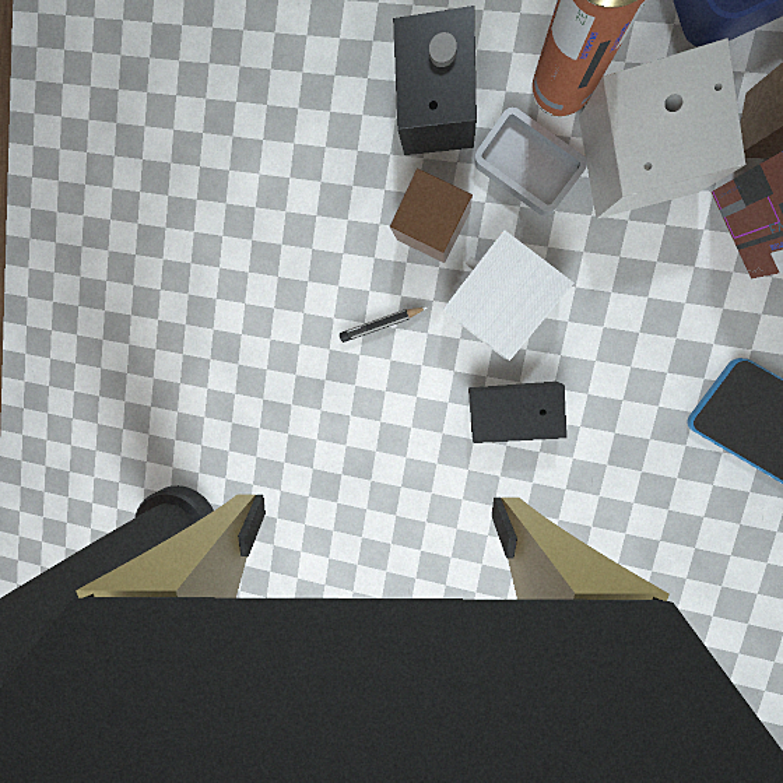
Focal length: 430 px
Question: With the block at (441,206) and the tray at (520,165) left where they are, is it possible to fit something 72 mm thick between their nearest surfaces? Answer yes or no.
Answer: No

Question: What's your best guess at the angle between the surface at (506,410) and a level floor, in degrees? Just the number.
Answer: 0

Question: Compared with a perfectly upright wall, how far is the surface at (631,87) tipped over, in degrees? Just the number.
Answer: 90

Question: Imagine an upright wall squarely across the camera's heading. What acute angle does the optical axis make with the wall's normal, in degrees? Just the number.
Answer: 79

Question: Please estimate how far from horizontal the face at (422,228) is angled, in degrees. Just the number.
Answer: 0

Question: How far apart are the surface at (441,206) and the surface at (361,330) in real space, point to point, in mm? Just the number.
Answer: 133

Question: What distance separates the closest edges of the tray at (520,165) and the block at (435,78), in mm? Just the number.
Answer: 7

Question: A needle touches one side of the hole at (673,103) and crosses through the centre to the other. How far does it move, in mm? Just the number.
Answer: 12

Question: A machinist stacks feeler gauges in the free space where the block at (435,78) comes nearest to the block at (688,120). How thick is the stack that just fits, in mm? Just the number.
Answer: 92

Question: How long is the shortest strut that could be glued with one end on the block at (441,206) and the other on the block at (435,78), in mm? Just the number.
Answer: 32

